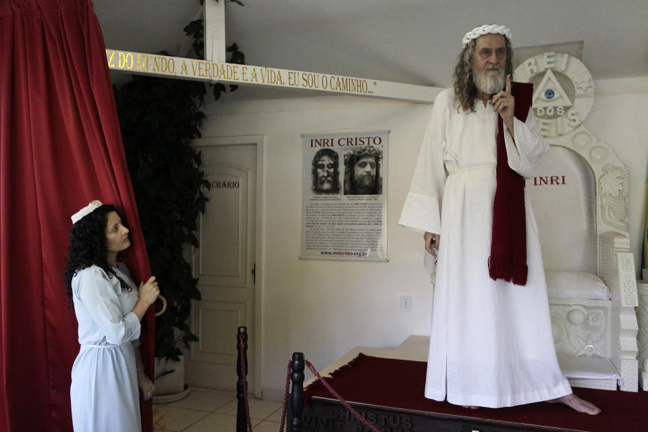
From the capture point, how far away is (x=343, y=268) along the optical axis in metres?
4.33

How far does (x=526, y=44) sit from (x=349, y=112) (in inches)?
55.6

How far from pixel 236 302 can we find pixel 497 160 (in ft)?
9.89

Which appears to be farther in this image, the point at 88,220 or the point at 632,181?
the point at 632,181

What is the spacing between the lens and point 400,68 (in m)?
4.06

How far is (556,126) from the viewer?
363 centimetres

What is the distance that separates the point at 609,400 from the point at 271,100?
10.9 ft

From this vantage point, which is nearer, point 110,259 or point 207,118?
point 110,259

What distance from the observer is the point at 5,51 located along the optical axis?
239 cm

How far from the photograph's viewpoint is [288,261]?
4.50m

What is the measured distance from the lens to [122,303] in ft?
7.57

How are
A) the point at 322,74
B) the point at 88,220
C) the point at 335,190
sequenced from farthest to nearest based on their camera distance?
the point at 335,190, the point at 322,74, the point at 88,220

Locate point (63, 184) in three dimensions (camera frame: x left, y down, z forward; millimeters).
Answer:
(1209, -146, 2461)

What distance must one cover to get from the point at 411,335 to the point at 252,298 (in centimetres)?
146

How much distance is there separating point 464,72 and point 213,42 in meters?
1.66

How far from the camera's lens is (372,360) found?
11.2 feet

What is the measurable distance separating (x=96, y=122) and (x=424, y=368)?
2216mm

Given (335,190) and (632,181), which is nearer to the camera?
(632,181)

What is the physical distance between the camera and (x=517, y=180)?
2395 mm

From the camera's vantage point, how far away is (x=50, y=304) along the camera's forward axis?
2432mm

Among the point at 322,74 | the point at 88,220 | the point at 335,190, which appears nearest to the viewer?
the point at 88,220

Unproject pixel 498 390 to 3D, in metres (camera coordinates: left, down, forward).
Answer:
(-0.75, 0.75, 2.27)

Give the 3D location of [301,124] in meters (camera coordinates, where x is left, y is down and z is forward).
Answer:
(0.19, -0.78, 4.50)
